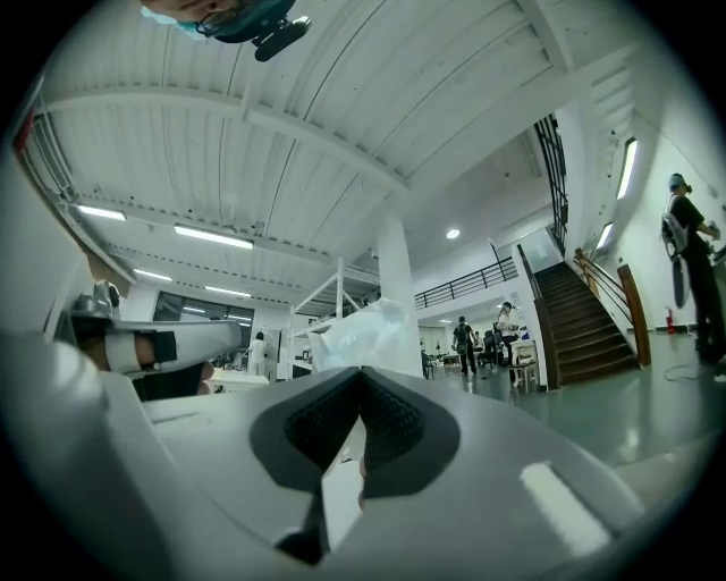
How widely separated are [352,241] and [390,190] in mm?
974

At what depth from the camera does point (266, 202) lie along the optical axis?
6.156ft

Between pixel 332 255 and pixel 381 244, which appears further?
pixel 332 255

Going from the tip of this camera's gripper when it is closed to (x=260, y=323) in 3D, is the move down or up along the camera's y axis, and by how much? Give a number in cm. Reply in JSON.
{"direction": "down", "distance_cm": 121.3}

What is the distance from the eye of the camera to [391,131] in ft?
3.960

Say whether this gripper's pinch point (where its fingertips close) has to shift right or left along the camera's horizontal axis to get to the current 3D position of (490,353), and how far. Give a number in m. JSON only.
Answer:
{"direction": "right", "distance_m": 3.716}

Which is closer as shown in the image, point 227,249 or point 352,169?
point 352,169

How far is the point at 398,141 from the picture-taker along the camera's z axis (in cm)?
129.4

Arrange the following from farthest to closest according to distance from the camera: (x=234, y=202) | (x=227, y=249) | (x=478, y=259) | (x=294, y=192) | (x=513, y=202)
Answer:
(x=478, y=259) → (x=513, y=202) → (x=227, y=249) → (x=294, y=192) → (x=234, y=202)

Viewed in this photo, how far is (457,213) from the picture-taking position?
5541 millimetres

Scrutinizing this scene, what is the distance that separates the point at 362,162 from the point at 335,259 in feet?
6.063

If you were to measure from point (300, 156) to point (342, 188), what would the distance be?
58.5cm

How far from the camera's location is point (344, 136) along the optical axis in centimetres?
125.2

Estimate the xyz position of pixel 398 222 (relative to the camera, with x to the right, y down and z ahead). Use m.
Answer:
(0.388, -0.729, 1.936)

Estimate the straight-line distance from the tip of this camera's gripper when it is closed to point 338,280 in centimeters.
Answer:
139.6

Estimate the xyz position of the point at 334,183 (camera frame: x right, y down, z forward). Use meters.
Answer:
(-0.352, -1.130, 1.731)

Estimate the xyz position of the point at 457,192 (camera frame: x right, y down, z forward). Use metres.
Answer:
(2.931, -2.953, 4.708)

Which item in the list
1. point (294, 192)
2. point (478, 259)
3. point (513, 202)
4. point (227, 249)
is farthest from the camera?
point (478, 259)

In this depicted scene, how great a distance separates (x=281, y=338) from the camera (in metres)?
5.124

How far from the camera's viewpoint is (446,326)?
669.5 cm

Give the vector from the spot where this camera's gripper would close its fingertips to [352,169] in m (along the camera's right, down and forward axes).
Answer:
(-0.134, -1.251, 1.480)

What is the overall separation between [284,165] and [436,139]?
4.958ft

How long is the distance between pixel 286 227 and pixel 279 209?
35.9cm

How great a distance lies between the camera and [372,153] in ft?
4.658

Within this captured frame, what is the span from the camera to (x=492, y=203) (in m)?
5.045

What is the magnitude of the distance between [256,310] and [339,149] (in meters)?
5.457

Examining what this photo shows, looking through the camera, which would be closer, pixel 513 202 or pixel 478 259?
pixel 513 202
